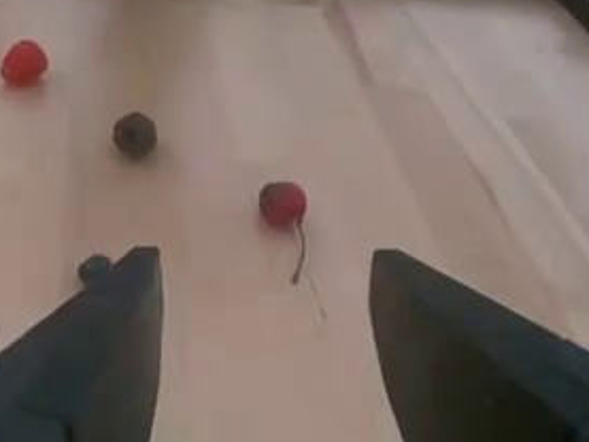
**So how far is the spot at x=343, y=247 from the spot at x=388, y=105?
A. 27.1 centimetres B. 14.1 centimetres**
B

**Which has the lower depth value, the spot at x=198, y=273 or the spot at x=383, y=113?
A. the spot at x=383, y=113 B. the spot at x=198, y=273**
B

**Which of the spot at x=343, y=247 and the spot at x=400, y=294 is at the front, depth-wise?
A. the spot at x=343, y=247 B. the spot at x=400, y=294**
B

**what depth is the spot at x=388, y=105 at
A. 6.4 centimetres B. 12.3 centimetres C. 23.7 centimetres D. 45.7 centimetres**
D

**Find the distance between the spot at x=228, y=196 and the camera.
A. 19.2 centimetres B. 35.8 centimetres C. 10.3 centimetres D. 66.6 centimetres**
B

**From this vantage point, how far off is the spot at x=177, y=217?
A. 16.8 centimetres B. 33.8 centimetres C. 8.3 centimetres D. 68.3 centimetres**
B

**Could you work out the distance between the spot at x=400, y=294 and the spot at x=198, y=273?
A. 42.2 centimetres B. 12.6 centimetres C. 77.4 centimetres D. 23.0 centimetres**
D

